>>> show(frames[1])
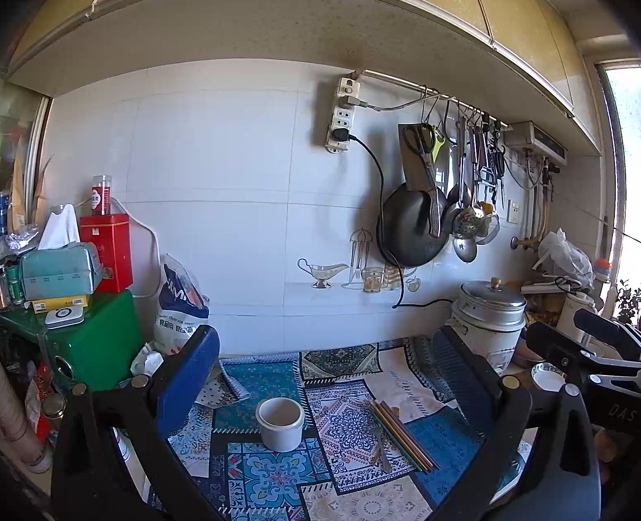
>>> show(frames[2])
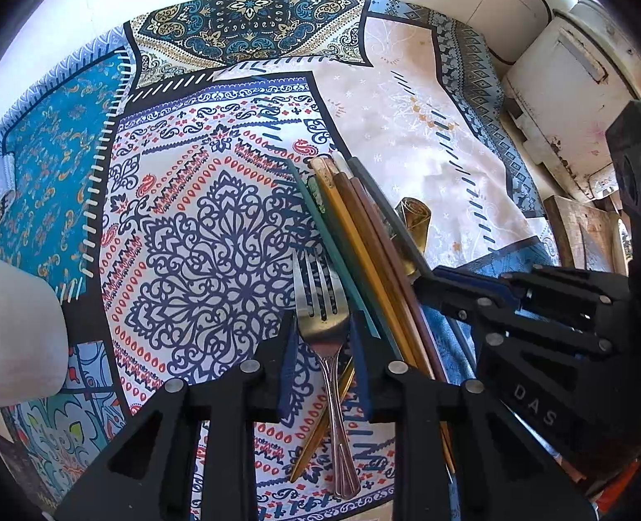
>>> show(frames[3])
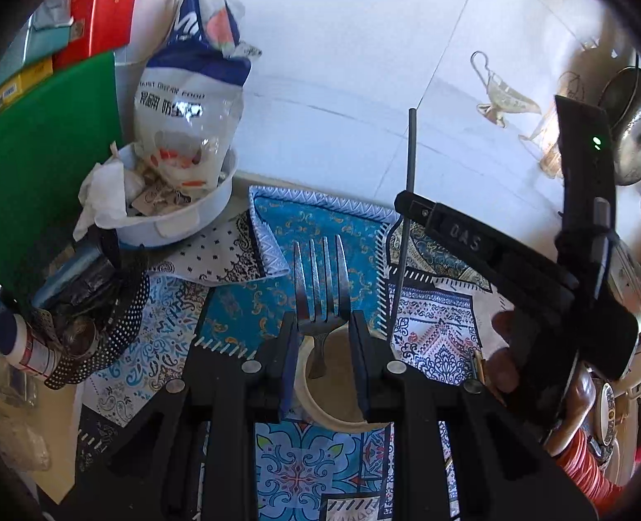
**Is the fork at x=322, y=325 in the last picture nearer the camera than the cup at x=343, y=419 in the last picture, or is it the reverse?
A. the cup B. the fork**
B

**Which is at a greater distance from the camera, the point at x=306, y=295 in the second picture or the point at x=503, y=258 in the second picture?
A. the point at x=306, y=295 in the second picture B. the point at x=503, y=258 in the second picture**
B

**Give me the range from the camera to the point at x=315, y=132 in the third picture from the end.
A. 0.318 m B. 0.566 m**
B

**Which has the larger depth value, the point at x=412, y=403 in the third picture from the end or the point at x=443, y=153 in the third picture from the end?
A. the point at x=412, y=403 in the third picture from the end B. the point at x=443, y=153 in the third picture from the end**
B

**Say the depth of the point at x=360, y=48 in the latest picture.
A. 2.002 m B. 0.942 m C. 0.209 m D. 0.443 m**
C

